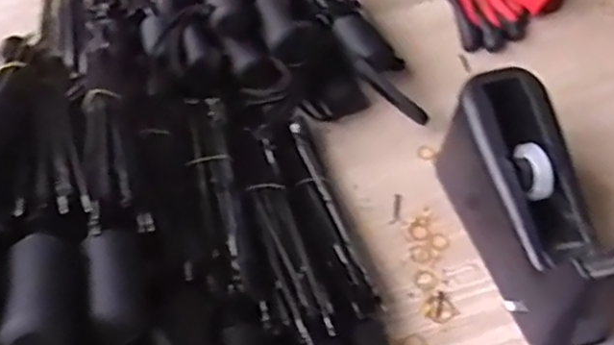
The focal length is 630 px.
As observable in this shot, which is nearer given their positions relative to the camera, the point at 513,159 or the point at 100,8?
the point at 513,159

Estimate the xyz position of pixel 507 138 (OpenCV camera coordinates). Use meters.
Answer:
(0.150, -0.025, 0.468)

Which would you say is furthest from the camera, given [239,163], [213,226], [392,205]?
[392,205]

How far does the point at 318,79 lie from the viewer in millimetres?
610

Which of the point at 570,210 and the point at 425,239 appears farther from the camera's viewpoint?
the point at 425,239

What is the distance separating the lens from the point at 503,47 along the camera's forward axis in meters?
0.64

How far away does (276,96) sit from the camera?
551 millimetres

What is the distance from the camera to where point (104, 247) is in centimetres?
35.0

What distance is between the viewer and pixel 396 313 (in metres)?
0.49

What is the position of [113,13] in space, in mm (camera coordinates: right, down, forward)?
(-177, -146, 587)

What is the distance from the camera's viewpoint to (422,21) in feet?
2.19

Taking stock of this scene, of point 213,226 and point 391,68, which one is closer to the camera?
point 213,226

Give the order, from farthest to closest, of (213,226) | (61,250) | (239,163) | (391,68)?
(391,68)
(239,163)
(213,226)
(61,250)

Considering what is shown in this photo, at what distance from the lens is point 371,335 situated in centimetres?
44.6

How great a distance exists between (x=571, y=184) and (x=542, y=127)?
0.160ft

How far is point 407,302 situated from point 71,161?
270mm

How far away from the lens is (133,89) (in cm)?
48.9

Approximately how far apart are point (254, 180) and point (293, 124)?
10.5cm

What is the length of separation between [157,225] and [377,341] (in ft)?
0.58

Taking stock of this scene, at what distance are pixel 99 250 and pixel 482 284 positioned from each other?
0.30m

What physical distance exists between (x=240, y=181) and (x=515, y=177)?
203 mm

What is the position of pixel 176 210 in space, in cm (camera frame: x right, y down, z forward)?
(-8.6, 2.5, 41.5)

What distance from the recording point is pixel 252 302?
0.40 m
